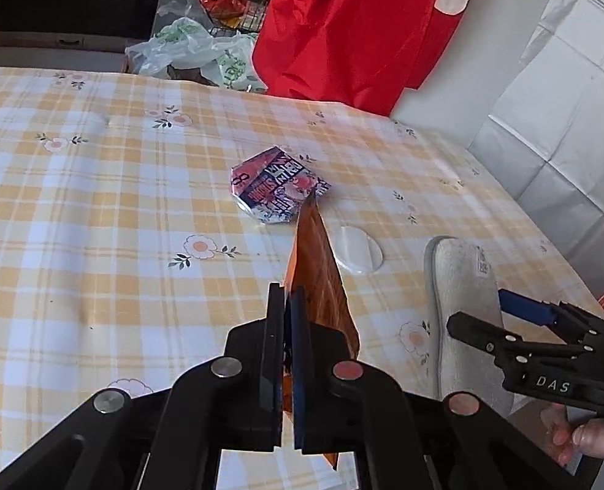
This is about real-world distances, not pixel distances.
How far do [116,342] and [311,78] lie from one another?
0.58 metres

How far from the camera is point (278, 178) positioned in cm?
42.3

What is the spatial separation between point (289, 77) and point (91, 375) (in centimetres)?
64.7

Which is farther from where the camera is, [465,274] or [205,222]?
[205,222]

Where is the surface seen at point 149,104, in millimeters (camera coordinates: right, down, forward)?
(-217, -196, 479)

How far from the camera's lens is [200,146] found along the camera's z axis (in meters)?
0.45

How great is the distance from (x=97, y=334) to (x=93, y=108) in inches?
12.95

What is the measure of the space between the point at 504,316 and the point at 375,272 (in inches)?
7.52

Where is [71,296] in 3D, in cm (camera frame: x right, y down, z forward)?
(-17.7, 4.5, 25.3)

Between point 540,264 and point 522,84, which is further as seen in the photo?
point 522,84

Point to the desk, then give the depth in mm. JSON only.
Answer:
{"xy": [42, 188], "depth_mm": 307}

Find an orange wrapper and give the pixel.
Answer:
[318,274]

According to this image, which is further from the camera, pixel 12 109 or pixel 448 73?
pixel 448 73

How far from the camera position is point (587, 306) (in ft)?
1.72

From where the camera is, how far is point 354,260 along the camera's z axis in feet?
1.30

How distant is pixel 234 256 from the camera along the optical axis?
1.146ft

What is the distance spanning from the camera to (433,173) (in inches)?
25.62

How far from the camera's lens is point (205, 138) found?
1.529 feet

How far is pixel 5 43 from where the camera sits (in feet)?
4.13
